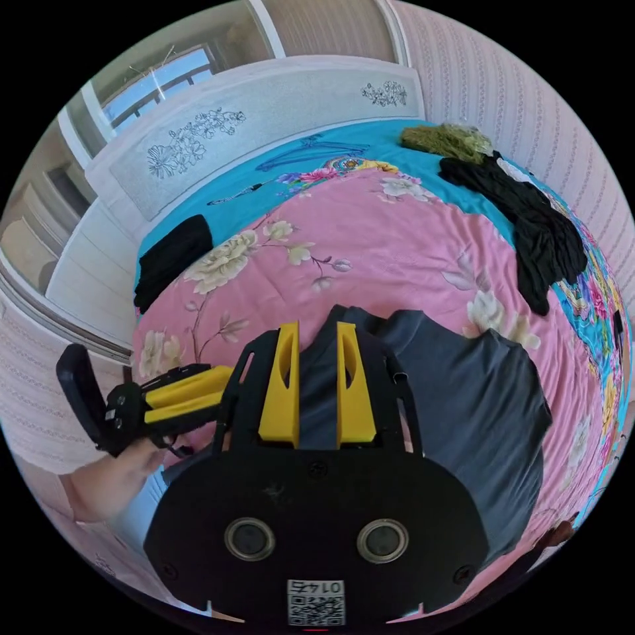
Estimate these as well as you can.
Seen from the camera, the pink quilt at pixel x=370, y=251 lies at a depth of 25.6 centimeters.
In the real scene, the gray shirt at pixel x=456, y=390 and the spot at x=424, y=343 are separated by 6.8 centimeters, point to point.
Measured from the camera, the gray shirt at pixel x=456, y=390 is 16.8 centimeters away.
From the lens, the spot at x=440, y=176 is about 34.0 centimeters away.
